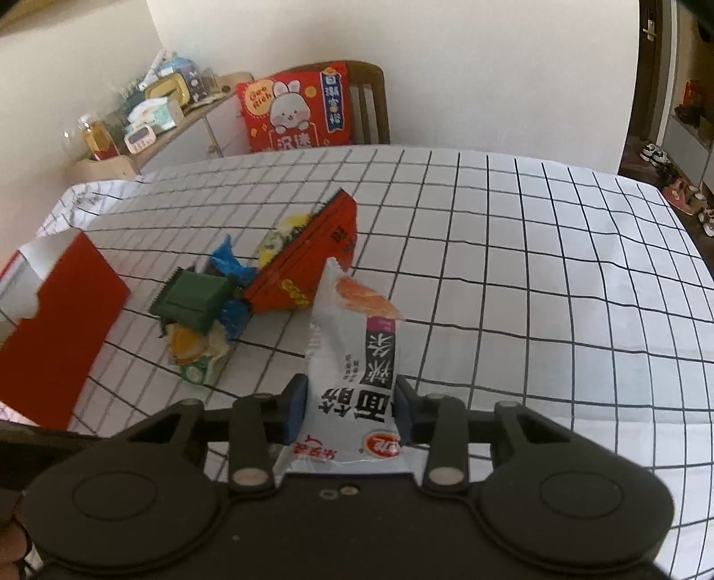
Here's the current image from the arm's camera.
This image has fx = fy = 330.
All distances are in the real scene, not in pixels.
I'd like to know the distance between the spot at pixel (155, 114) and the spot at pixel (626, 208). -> 1.012 m.
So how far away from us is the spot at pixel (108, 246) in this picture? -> 0.444 m.
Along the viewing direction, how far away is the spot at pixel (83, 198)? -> 0.564 m.
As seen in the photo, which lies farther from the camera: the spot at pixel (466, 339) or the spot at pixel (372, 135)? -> The spot at pixel (372, 135).
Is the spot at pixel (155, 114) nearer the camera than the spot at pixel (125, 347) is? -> No.
